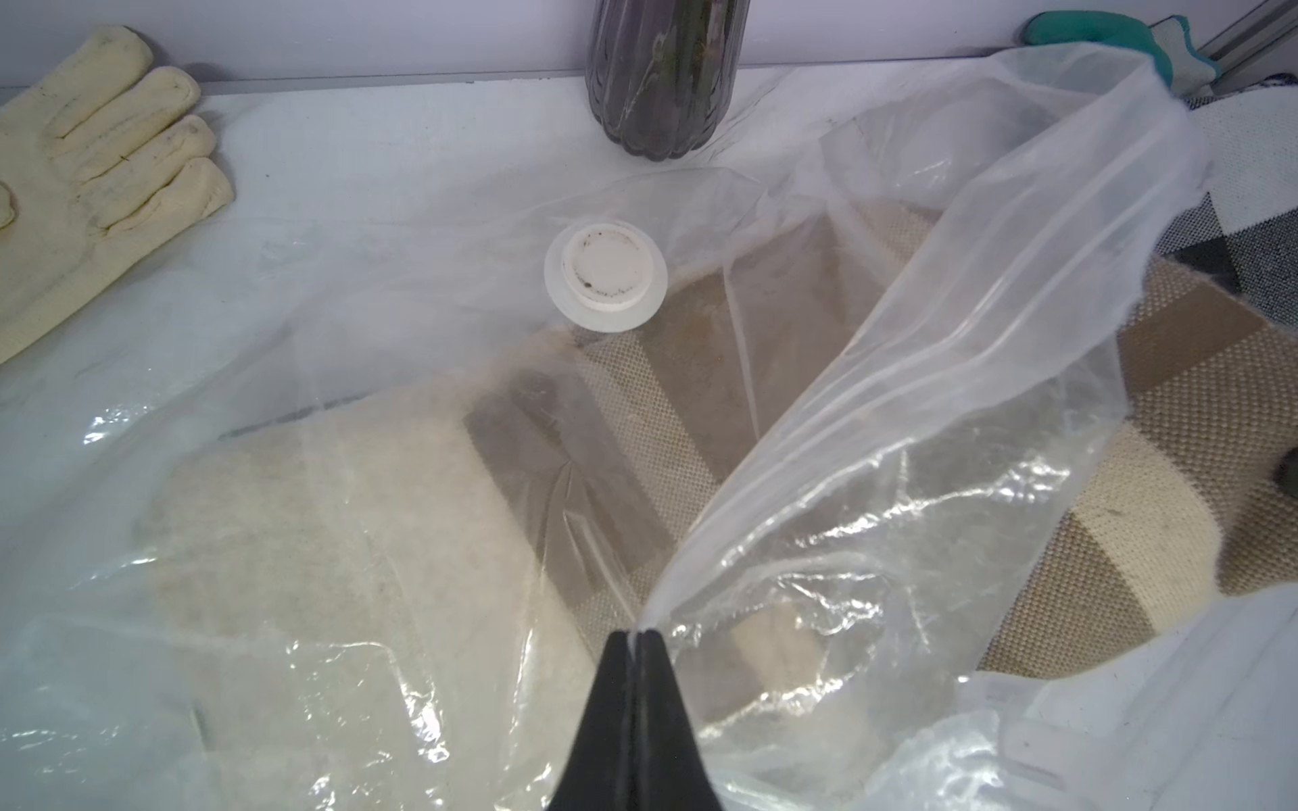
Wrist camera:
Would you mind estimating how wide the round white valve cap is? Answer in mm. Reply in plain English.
The true width of the round white valve cap is 75 millimeters.
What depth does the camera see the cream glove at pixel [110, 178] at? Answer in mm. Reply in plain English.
Along the camera's viewing axis, the cream glove at pixel [110, 178] is 273 millimeters out.
